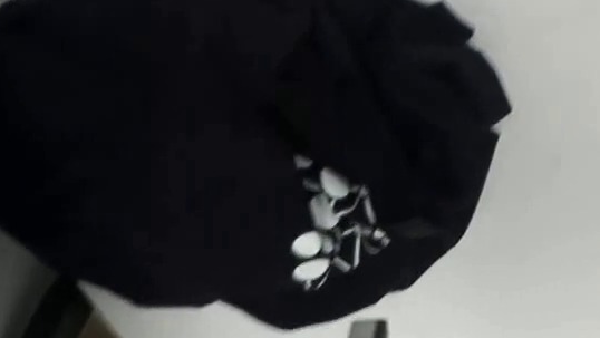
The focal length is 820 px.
(1) Checking: how far is pixel (568, 277) from my camera right now? Answer in meters.
Solution: 0.501
(2) Of pixel (474, 329) and pixel (330, 122), which sits deeper in the scene?
Solution: pixel (474, 329)
(3) Report the depth value at pixel (226, 266). Answer in meters.
Solution: 0.468
(4) If you measured straight from pixel (330, 122) to pixel (553, 20) with a ruler, what would you get? Answer in meters.
Solution: 0.133
(5) Does pixel (124, 51) sit beyond the 0.26 m mark from the camera?
Solution: yes
(6) Work out how far pixel (195, 69) is from the camera's viewpoint. Answer in meters.
Solution: 0.421
(7) Please give distance of pixel (568, 277) from pixel (474, 329). Answer in meters.
Solution: 0.074
